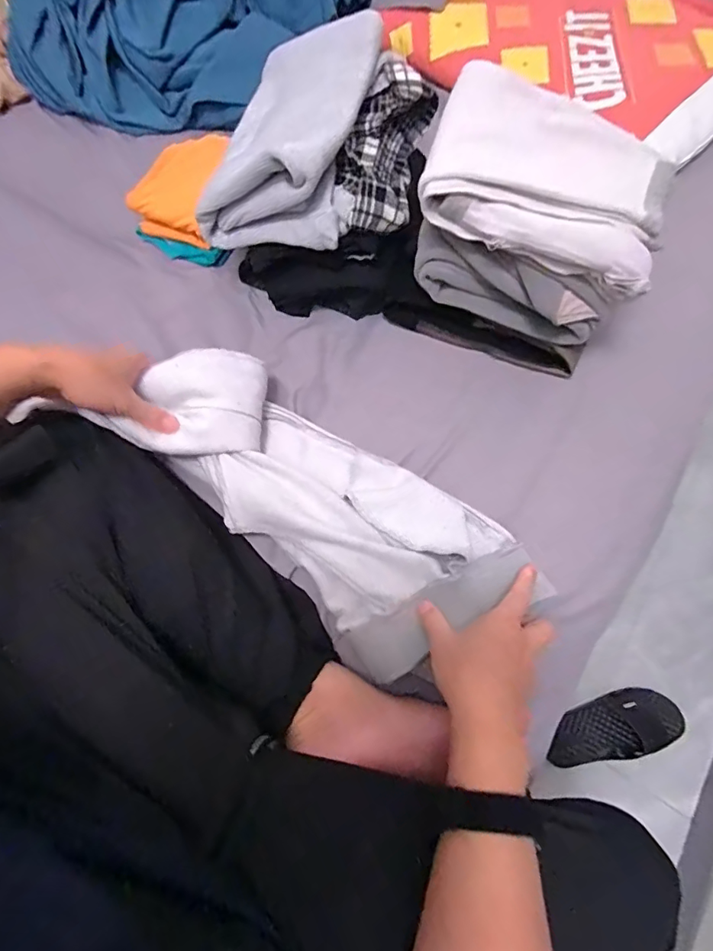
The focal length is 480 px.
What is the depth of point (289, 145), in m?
0.508
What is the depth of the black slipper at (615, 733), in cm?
84.6
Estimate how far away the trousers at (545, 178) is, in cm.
46.3
